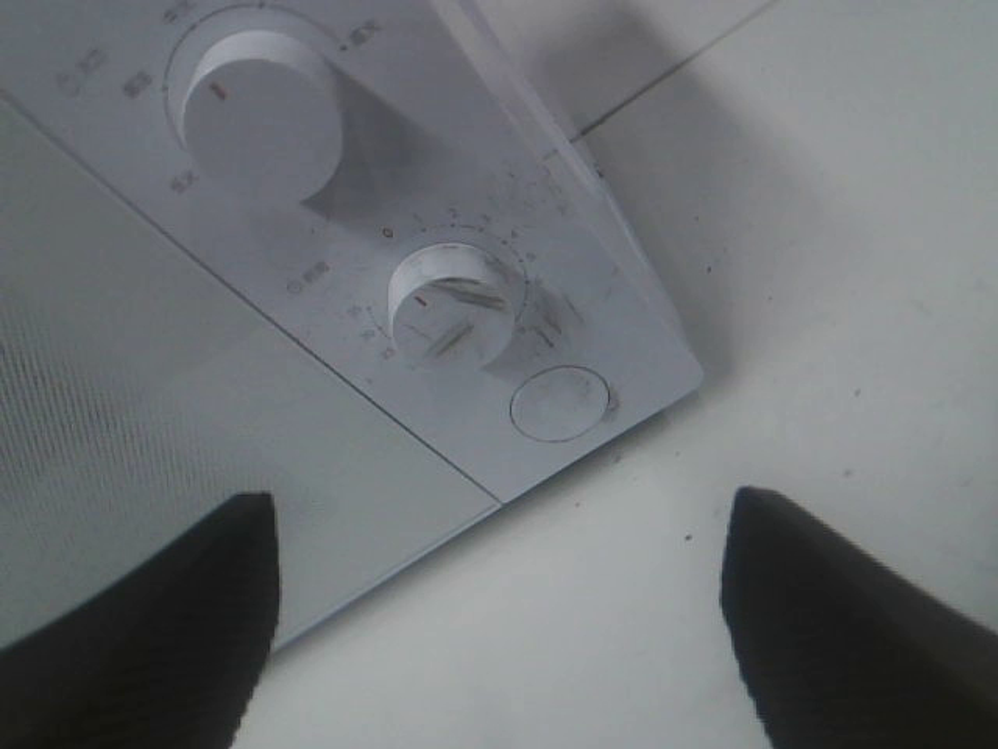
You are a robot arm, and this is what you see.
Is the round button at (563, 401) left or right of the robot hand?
right
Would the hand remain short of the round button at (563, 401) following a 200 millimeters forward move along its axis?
nope
